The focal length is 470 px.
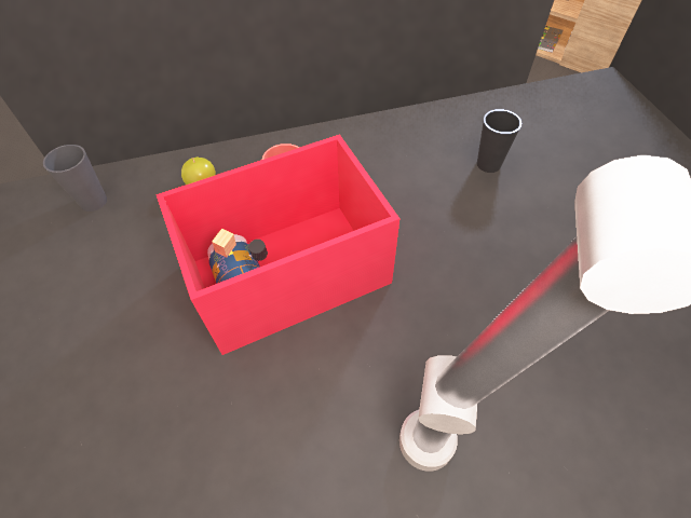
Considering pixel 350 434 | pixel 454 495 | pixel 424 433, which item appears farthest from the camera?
pixel 350 434

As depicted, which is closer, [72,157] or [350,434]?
[350,434]

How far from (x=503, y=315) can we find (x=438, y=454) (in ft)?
1.104

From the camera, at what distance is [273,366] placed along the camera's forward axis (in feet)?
2.343

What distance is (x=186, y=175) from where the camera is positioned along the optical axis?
88.7 centimetres

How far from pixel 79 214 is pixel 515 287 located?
81.7 centimetres

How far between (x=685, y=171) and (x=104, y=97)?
4.244ft

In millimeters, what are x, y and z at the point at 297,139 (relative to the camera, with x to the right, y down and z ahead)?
(-104, -258, 1011)

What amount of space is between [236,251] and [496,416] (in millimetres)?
460

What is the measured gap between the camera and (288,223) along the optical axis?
0.862m

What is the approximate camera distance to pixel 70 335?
750 mm

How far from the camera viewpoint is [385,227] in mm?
658

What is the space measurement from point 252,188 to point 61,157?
15.13 inches

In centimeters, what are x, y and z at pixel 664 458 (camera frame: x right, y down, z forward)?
(43.0, 26.9, 63.0)

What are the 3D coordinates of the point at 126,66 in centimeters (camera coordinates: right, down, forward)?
(-53.7, -47.4, 114.8)

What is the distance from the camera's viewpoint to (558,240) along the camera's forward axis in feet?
2.770

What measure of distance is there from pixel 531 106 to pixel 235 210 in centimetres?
72.3

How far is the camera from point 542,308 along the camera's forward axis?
0.296 meters

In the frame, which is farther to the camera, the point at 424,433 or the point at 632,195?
the point at 424,433

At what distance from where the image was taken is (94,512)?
0.604 meters

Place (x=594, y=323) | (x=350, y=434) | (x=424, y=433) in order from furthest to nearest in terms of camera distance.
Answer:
(x=594, y=323), (x=350, y=434), (x=424, y=433)

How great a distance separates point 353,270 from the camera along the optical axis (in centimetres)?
70.8

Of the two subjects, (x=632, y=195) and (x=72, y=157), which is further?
(x=72, y=157)
